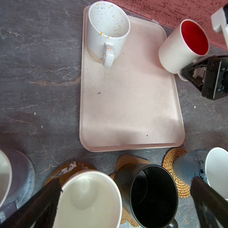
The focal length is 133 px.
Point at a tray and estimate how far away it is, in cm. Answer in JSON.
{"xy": [130, 106], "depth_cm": 34.1}
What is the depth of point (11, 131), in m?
0.25
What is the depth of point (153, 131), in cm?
34.1
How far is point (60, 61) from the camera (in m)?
0.32
